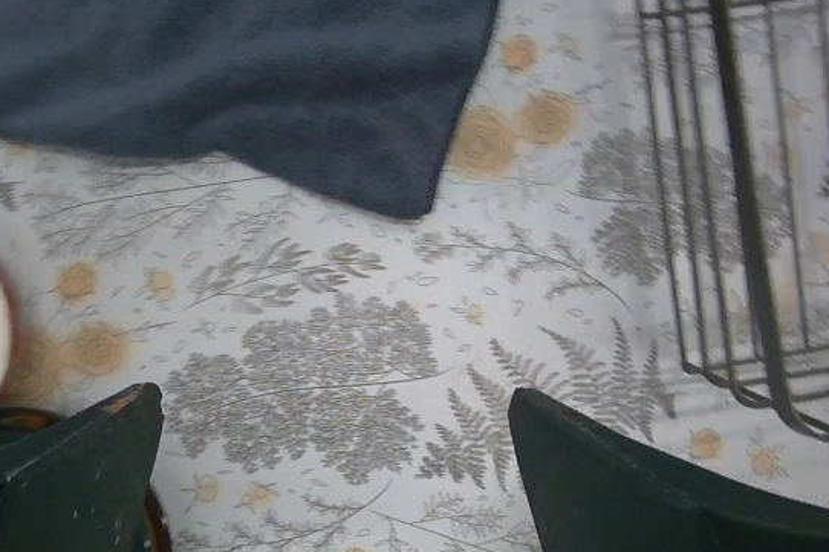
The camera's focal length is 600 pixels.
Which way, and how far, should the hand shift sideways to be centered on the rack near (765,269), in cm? right 16.6
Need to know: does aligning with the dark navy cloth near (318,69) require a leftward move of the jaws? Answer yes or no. Yes
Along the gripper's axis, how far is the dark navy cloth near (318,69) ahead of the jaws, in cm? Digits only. 21.7
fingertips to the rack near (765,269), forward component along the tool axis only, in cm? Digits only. 8.3
